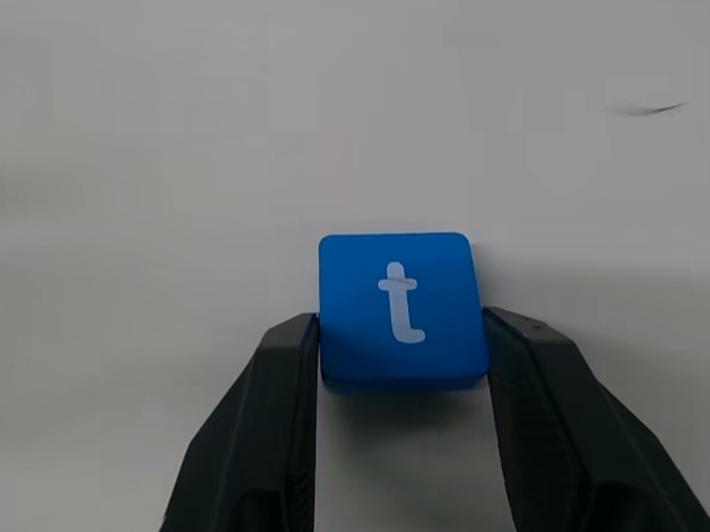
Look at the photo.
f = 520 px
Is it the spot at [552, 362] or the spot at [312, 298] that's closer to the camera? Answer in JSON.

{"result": "spot at [552, 362]"}

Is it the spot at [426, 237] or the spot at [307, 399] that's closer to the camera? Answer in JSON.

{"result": "spot at [307, 399]"}

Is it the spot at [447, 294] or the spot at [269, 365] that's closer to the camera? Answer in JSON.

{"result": "spot at [269, 365]"}

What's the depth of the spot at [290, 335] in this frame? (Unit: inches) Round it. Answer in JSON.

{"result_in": 3}

